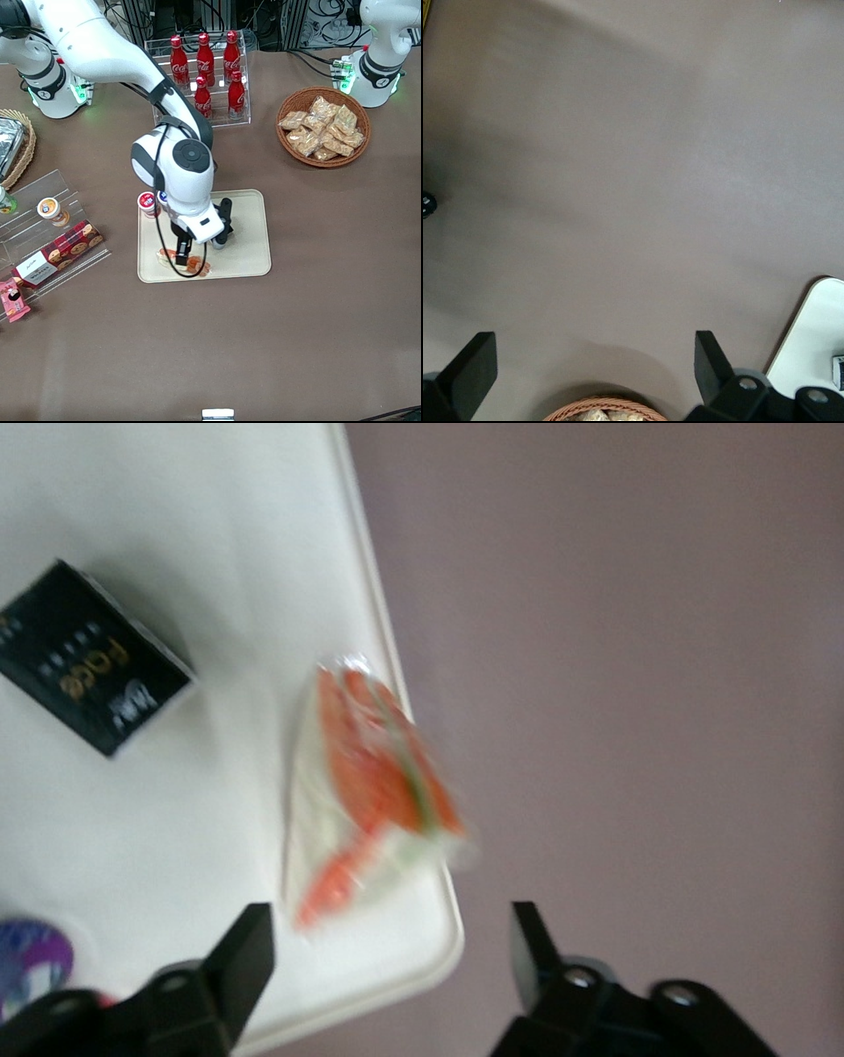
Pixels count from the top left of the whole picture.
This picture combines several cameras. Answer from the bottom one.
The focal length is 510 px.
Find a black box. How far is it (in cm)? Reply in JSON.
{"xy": [88, 674], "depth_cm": 22.3}
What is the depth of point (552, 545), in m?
0.295
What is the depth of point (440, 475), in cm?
27.1
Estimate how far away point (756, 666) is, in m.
0.347
